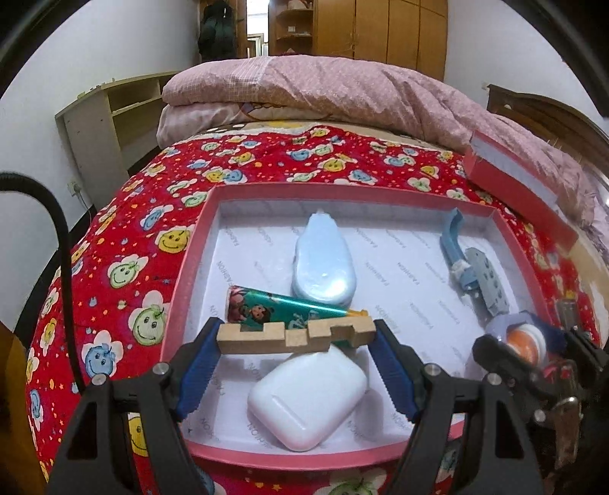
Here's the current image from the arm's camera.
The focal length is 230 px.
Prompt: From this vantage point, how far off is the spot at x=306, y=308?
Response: 4.9 in

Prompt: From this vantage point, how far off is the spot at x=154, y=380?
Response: 2.5 in

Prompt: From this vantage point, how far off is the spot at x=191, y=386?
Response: 2.9 in

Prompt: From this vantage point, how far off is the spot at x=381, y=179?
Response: 10.8 in

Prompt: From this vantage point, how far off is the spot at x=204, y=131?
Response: 21.0 in

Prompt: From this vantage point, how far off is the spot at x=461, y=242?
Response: 7.3 in

